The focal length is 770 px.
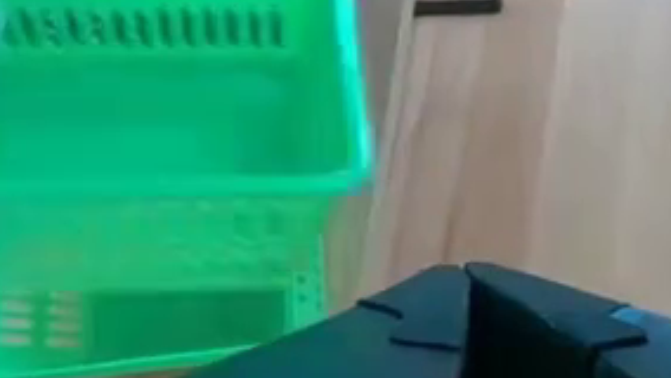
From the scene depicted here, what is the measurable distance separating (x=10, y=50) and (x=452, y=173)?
0.285m

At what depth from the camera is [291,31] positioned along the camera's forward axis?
267mm

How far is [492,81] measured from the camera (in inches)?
19.17

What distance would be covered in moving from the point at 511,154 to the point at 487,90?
1.84 inches

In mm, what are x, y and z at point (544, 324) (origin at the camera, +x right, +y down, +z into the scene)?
(20, 13, 73)

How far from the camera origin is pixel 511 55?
19.16 inches

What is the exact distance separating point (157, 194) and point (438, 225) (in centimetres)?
31.3

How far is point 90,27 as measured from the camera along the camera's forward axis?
263 millimetres

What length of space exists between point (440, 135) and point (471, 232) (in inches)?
2.68

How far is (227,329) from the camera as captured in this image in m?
0.338

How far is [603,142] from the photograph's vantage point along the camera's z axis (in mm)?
446

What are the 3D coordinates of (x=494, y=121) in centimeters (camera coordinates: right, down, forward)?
(10.2, -4.3, 47.9)

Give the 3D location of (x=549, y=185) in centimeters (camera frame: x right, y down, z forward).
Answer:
(13.0, -0.2, 45.4)

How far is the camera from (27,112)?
0.865 feet

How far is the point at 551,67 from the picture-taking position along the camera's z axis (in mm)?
473

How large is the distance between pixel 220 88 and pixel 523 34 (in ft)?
0.901

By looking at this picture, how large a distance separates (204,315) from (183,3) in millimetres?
147

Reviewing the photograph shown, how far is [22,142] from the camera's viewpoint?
25.9cm
